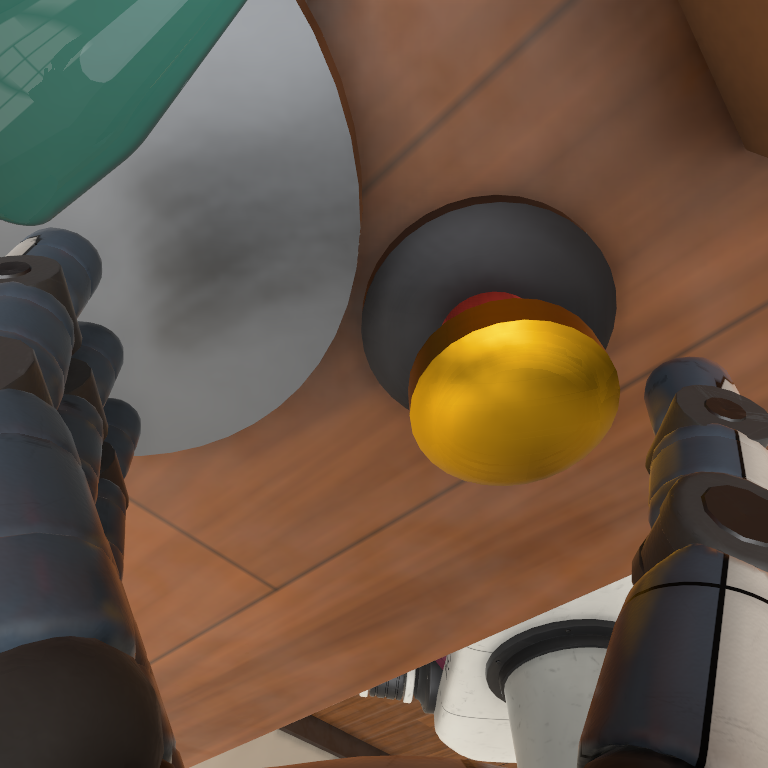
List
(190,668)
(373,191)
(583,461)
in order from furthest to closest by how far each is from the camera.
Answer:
1. (190,668)
2. (583,461)
3. (373,191)

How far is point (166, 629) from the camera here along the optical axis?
30.0 cm

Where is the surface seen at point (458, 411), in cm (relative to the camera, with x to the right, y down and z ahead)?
(1.9, 0.7, 13.8)

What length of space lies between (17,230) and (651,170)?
184mm

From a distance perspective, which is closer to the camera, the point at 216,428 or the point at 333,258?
the point at 333,258

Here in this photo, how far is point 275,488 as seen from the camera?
9.29 inches

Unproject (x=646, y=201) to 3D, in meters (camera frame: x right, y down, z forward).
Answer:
(0.081, -0.057, 0.165)

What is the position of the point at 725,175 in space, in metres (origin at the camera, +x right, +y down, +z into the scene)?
(0.103, -0.063, 0.160)

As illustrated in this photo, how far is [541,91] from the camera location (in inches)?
5.82

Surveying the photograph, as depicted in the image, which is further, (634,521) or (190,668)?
(190,668)

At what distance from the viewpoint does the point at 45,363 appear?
80 mm

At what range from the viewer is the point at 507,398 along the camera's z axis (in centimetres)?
13.6

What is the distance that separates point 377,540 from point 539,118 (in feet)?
0.622

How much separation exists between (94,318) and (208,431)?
5.2 centimetres

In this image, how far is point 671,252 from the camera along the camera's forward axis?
0.174 m

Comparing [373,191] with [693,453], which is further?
[373,191]

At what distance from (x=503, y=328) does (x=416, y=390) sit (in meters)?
0.028

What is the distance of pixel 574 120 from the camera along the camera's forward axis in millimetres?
152

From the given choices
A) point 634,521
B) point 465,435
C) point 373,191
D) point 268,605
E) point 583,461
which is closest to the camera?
point 465,435

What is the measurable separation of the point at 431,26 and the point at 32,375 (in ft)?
0.426

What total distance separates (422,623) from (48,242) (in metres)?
0.263

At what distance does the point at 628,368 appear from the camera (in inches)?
7.85

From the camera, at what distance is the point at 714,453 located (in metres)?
0.100
